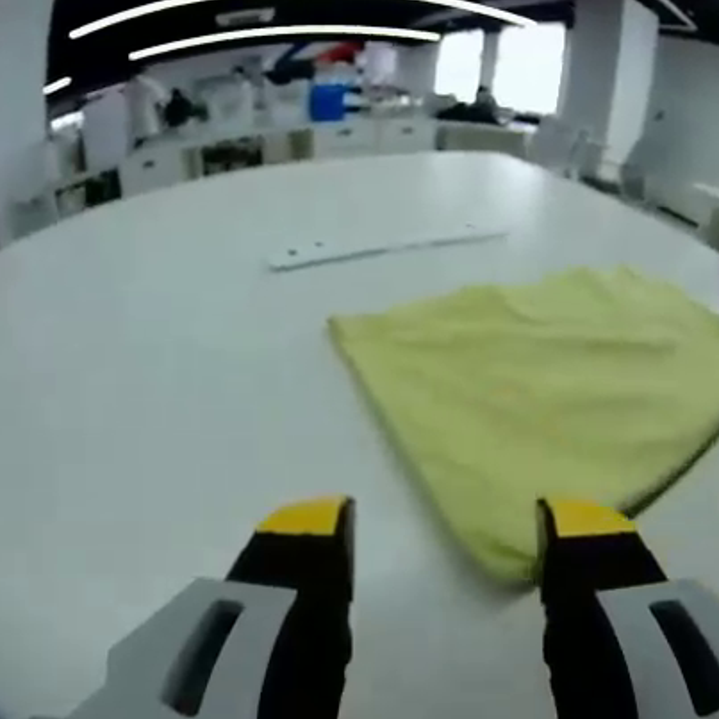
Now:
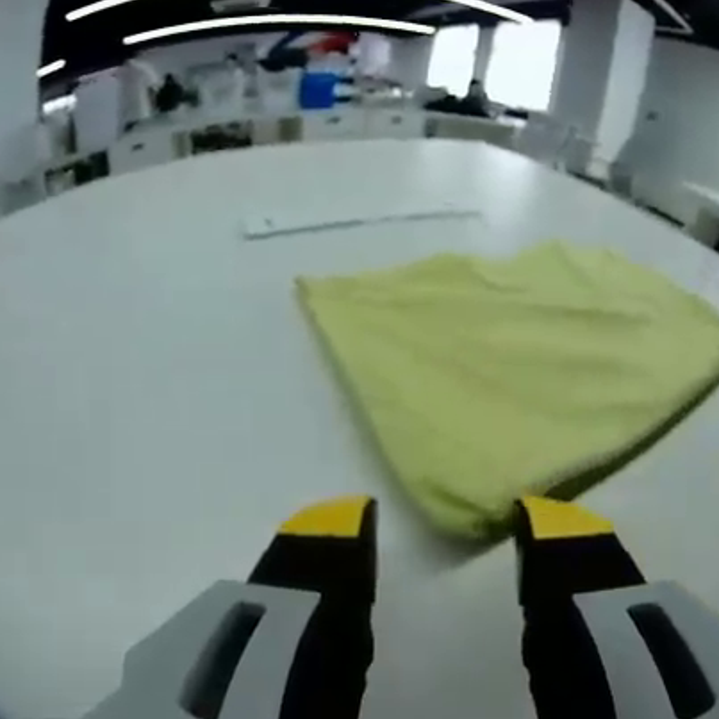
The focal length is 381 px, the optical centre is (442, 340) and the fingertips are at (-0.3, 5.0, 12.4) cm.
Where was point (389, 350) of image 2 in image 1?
[429, 395]
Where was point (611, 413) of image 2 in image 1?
[642, 447]
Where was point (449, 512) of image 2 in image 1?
[501, 561]
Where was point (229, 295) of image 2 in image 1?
[260, 336]
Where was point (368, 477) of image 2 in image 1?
[420, 529]
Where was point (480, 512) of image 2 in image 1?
[528, 560]
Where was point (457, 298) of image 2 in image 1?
[491, 335]
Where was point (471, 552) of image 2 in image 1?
[518, 594]
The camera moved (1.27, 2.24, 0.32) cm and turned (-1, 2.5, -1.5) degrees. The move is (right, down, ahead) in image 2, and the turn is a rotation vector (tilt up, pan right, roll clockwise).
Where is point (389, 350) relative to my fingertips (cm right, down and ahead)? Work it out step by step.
Match in image 1: (429, 395)
Lens distortion: small
With the camera's turn undone = (429, 395) rotated by (1, -2.5, 1.5) degrees = (411, 388)
Parallax in y = 388 - 350 = 38 px
Pixels from centre = 388 - 340 = 48 px
Depth = (focal length × move down - pixels from centre × move ahead) / parallax = (381 × 2.24 - 48 × 0.32) / 38 = (853.44 - 15.36) / 38 = 838.08 / 38 = 22.1 cm
Right of the camera = (x - centre x) × depth / focal length = (389 - 442) × 22.1 / 381 = -3.1 cm
Down from the camera = (y - centre y) × depth / focal length = (350 - 340) × 22.1 / 381 = 0.6 cm
From the fingertips = (right, down, depth) - fingertips = (-3.1, 0.6, 22.1) - (-0.3, 5.0, 12.4) = (-2.8, -4.4, 9.7) cm
Would the fingertips close on that exact spot? no
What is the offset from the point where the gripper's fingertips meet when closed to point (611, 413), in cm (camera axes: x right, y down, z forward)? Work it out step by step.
Match in image 1: (642, 447)
Lens distortion: too large to triangulate
Estimated depth ≈ 20.3 cm
Right of the camera ≈ 9.8 cm
Down from the camera ≈ 4.2 cm
From the fingertips = (right, down, depth) - fingertips = (9.8, 4.2, 20.3) - (-0.3, 5.0, 12.4) = (10.1, -0.8, 7.9) cm
Would the fingertips close on that exact spot? no
